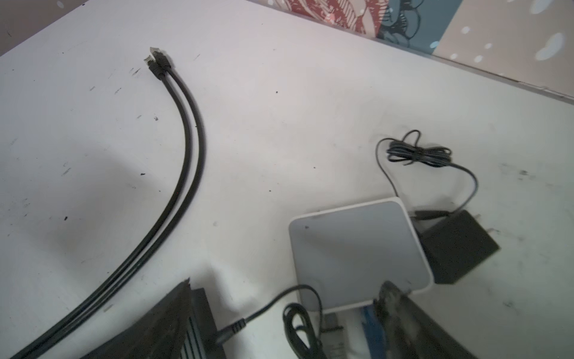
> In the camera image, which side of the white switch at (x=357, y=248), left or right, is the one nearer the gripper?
Left.
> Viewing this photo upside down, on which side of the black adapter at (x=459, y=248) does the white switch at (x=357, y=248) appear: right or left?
Right.
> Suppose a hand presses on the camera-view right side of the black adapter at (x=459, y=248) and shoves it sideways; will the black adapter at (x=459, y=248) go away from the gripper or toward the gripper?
Toward the gripper.
